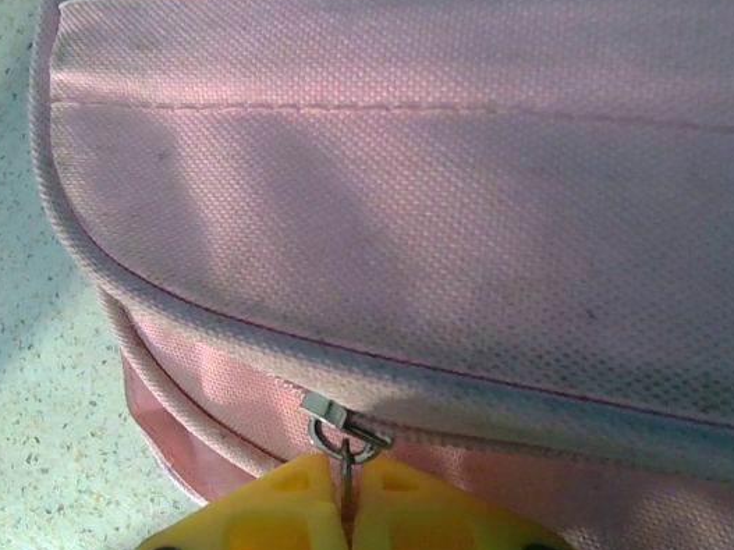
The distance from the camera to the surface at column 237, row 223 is 8.5 centimetres.
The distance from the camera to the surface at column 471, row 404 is 7.1 centimetres.
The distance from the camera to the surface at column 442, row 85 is 7.9 centimetres.
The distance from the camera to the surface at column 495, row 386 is 7.2 centimetres.
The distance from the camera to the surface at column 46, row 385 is 25.4 centimetres.
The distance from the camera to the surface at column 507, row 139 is 7.6 centimetres.
